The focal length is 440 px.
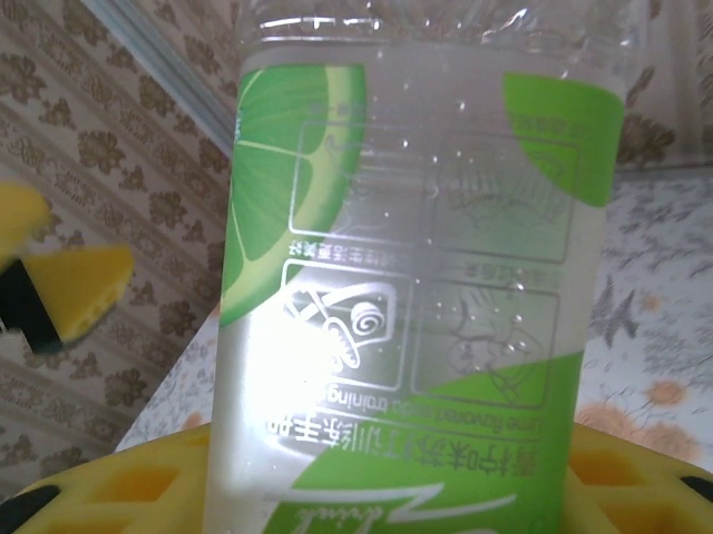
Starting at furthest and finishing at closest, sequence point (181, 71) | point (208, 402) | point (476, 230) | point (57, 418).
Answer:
point (181, 71), point (57, 418), point (208, 402), point (476, 230)

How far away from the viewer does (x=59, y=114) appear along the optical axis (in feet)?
2.091

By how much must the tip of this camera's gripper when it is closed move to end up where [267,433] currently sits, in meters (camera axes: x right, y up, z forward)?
(-0.014, 0.012, -0.032)

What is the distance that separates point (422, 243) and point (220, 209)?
2.706 ft

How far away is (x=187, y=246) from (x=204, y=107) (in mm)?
250

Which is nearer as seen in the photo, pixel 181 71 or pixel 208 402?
pixel 208 402

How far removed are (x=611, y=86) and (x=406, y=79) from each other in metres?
0.030

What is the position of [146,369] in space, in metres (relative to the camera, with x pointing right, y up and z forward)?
(-0.372, -0.180, 0.753)

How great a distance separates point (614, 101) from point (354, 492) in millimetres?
67

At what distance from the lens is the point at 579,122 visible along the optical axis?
61 millimetres

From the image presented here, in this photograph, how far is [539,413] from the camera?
0.193 ft

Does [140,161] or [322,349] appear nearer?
[322,349]

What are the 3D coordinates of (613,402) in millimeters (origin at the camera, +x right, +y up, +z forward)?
(198, -106, 337)

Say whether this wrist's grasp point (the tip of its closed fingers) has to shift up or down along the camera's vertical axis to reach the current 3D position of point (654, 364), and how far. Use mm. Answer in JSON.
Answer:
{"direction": "down", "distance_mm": 41}

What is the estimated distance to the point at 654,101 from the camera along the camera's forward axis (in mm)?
414

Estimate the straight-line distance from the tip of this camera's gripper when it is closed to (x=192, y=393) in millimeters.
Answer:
625

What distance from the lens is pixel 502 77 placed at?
0.060 metres

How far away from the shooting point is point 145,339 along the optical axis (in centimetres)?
74.8

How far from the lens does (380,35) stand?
0.203ft

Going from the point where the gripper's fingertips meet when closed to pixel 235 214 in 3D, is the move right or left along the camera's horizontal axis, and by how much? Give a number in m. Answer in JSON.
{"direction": "left", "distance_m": 0.020}

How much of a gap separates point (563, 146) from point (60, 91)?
30.82 inches

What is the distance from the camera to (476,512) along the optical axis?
0.185ft

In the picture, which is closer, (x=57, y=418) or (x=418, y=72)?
(x=418, y=72)

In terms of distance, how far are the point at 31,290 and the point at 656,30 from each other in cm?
50.7

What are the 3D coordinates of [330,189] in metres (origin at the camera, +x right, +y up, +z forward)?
(-0.004, 0.011, 0.062)

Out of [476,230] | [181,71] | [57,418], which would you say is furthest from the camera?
[181,71]

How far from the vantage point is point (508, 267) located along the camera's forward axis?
60 millimetres
